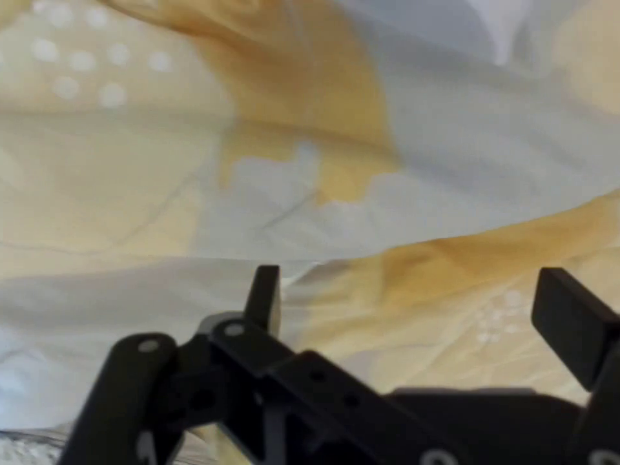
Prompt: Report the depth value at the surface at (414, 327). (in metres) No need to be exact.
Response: Its depth is about 0.53m.

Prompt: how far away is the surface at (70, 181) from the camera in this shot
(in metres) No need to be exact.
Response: Somewhere near 0.36m.

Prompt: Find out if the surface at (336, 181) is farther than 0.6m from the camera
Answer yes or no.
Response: no

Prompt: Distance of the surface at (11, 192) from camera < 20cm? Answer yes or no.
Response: no

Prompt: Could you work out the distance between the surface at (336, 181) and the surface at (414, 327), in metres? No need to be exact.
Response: Approximately 0.27m.

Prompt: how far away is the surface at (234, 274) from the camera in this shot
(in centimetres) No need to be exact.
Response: Looks like 46cm.

